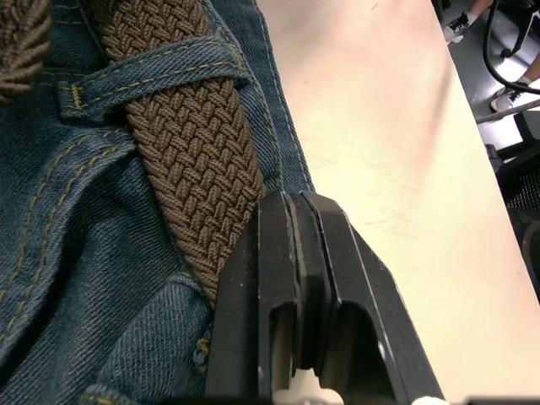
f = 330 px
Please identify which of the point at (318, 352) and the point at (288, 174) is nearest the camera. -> The point at (318, 352).
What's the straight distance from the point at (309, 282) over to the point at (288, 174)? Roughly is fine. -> ~6 centimetres.
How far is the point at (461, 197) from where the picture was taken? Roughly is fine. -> ~15 centimetres.
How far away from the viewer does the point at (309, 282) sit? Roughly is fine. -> ~6 centimetres.
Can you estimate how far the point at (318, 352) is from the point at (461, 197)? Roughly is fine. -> ~12 centimetres.
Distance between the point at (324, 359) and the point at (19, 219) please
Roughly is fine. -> ~8 centimetres.
